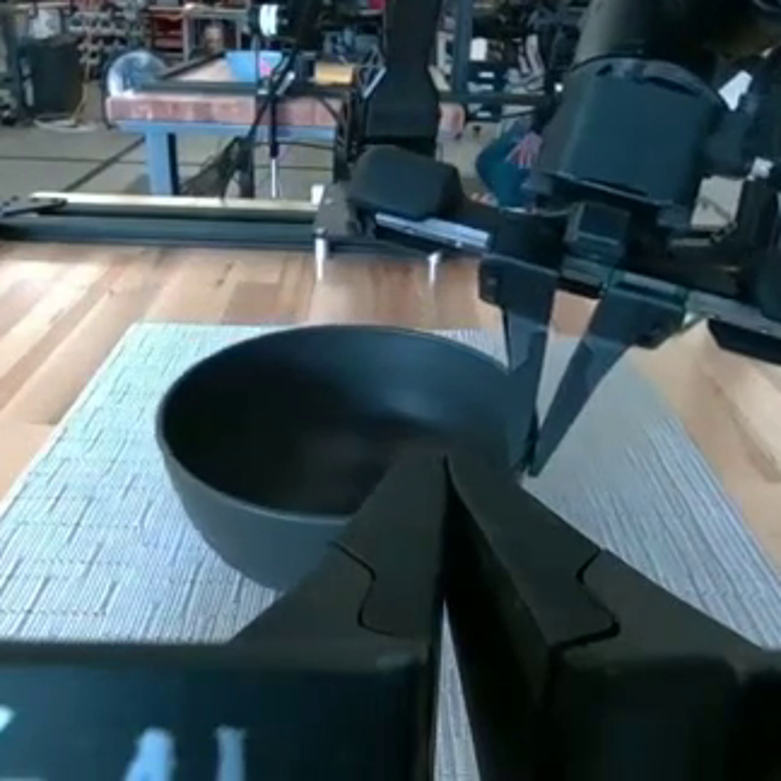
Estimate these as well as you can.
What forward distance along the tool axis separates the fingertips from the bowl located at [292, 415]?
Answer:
About 24.7 cm along the axis.
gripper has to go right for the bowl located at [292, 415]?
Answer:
nope
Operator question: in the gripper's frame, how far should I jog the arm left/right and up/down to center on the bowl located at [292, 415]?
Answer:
It's 5.4 cm left and 10.1 cm down.
